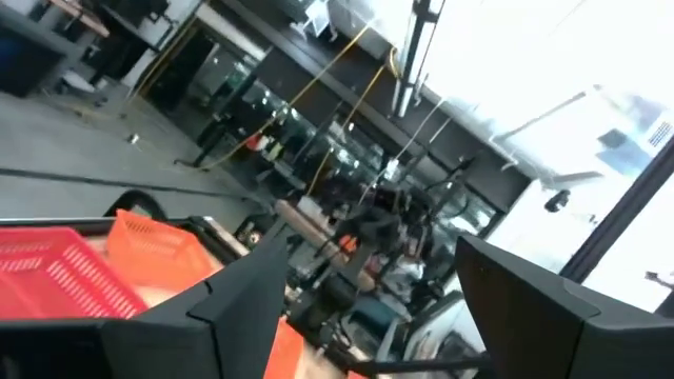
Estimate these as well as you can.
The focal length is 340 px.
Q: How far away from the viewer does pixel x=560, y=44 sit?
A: 3058 mm
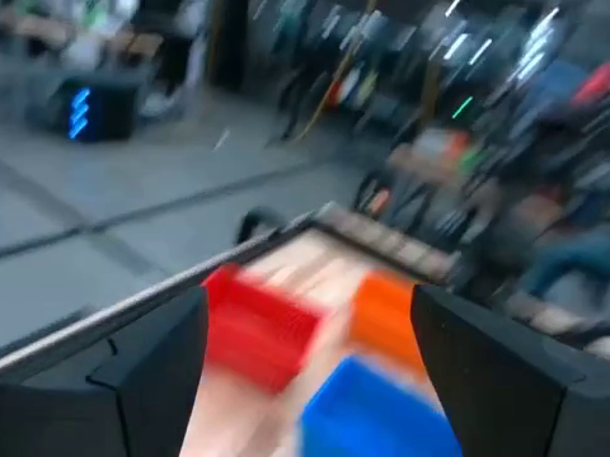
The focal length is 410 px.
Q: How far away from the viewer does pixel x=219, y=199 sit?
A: 3064 mm
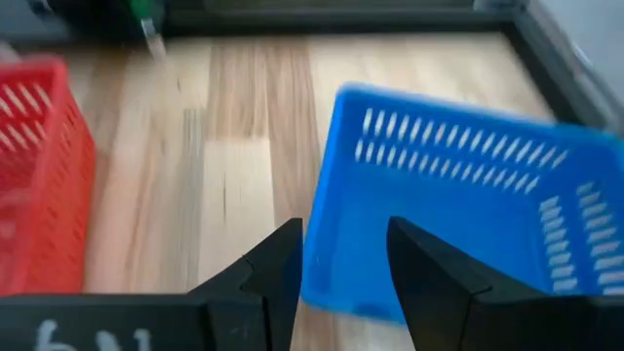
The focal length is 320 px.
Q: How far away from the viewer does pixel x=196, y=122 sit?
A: 229 mm
